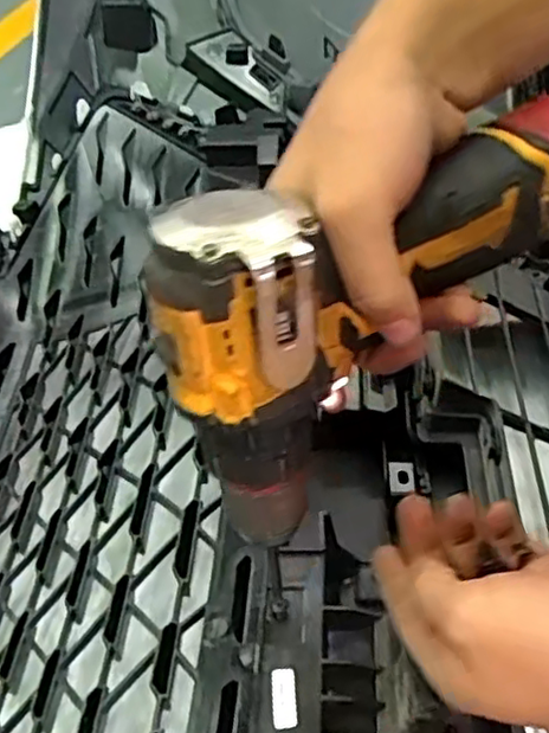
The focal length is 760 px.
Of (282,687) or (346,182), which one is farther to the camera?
(282,687)

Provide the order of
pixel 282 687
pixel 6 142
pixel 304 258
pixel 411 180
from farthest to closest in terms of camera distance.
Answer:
pixel 6 142 > pixel 282 687 > pixel 411 180 > pixel 304 258

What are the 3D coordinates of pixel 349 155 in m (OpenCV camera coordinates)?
(0.027, -0.076, 0.275)

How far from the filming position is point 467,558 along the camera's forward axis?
33.7 cm

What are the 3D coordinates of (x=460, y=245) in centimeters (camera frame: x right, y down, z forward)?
(7.5, -4.9, 30.5)

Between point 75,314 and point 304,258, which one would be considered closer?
point 304,258

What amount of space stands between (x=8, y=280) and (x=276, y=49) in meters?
0.36

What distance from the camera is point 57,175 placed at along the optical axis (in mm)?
762

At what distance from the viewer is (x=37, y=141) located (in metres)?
0.78

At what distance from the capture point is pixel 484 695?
0.865 ft

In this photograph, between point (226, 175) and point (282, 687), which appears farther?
point (226, 175)

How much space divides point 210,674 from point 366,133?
27.2cm

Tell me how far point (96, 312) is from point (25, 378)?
0.08 metres

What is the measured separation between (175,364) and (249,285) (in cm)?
4.5

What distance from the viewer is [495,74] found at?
317 millimetres

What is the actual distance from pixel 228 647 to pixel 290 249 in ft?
0.77

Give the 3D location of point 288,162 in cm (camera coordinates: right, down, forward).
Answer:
(0.6, -8.0, 30.2)

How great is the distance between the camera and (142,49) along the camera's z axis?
0.83 metres

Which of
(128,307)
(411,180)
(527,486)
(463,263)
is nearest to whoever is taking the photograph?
(411,180)

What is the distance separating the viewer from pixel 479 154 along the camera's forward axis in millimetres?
313

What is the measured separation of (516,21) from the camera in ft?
1.02

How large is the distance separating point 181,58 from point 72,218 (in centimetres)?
22.4

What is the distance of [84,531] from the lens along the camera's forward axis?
54.5 cm
